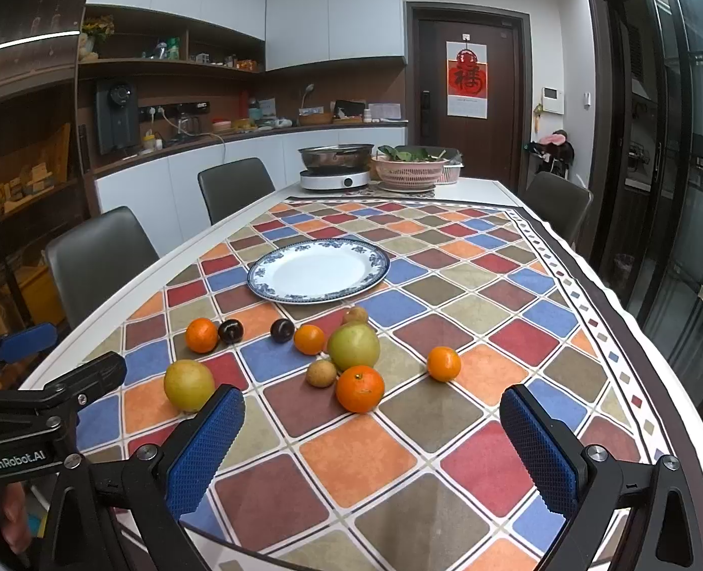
I'd like to know which is nearer the camera: pixel <219, 259> or pixel <389, 366>.
Answer:
From the camera's viewpoint, the closer of pixel <219, 259> and pixel <389, 366> is pixel <389, 366>.
Is pixel <569, 285> further away from the camera than pixel <397, 378>? Yes or no?
Answer:
Yes
Is it pixel <610, 138> or pixel <188, 307> that's farther from the camera?
Answer:
Looking at pixel <610, 138> and pixel <188, 307>, the one further back is pixel <610, 138>.
Estimate, in the real 3D scene, the distance from pixel <569, 285> to pixel <610, 138>. (Unit: meters)
Answer:
The vector from pixel <569, 285> to pixel <610, 138> has a length of 1.729m.
Let me know the depth of pixel <320, 514>. (Unit: meters)
Answer:
The z-distance from the camera to pixel <320, 514> is 0.167m.
Pixel <219, 259> is how far from pixel <188, 307>? (Unit: meters)
Answer:
Taking depth into account, pixel <188, 307> and pixel <219, 259> are 0.173m apart.
